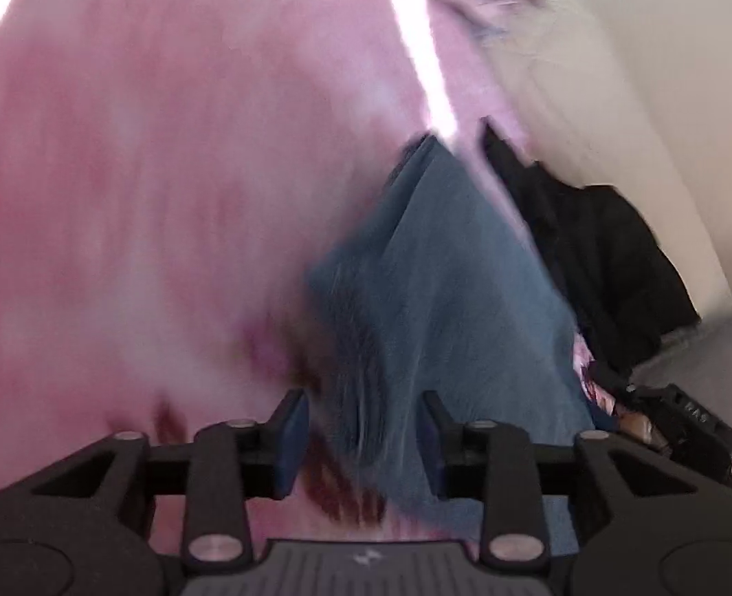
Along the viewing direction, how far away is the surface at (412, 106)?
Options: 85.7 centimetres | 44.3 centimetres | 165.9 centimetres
44.3 centimetres

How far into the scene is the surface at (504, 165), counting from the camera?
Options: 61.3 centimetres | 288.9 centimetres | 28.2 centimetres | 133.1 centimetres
61.3 centimetres

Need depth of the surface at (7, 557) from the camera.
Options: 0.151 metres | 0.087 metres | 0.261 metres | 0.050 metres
0.050 metres

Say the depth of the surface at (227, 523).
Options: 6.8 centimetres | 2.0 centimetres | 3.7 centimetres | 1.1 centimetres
6.8 centimetres

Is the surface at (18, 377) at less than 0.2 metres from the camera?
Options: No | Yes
Yes

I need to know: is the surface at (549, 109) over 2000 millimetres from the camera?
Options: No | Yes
No

